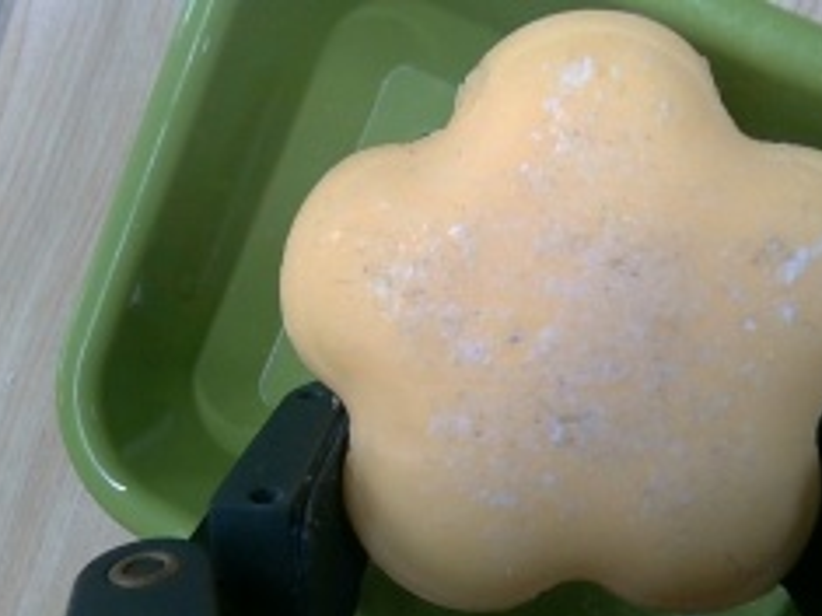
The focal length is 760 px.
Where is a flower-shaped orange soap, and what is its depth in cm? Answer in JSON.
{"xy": [596, 281], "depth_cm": 6.2}
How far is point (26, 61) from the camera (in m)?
0.135
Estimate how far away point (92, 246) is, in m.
0.137
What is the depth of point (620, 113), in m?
0.061
